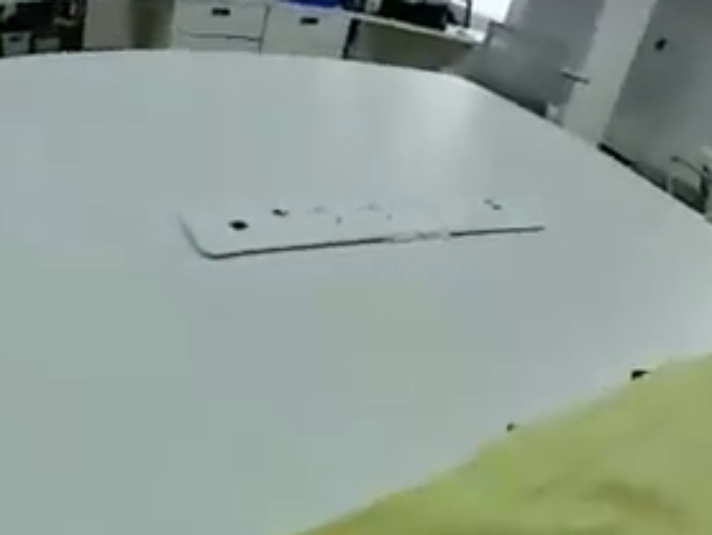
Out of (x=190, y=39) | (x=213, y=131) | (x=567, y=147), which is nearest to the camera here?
(x=213, y=131)

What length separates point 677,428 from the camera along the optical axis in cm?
24.1

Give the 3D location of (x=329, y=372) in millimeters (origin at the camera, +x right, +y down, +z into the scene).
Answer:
(-12, 45, 230)

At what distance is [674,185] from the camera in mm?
2606

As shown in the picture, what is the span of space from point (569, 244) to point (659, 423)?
21.4 centimetres

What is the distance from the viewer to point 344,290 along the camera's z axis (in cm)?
28.7

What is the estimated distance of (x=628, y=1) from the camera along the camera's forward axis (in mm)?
3458

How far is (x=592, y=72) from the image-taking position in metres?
3.691

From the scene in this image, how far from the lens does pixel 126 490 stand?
15.6 centimetres

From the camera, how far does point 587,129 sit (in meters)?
4.000

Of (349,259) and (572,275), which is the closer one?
(349,259)

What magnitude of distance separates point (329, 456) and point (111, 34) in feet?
13.264

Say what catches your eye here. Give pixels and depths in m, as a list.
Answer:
- yellow garment (662, 533): 0.177 m

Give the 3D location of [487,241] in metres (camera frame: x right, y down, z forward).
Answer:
(0.096, -0.020, 0.390)

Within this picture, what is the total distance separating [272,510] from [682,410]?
0.232 meters

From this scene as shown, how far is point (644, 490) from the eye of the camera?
0.648 ft

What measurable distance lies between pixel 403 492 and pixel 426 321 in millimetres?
118

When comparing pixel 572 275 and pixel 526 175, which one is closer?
pixel 572 275
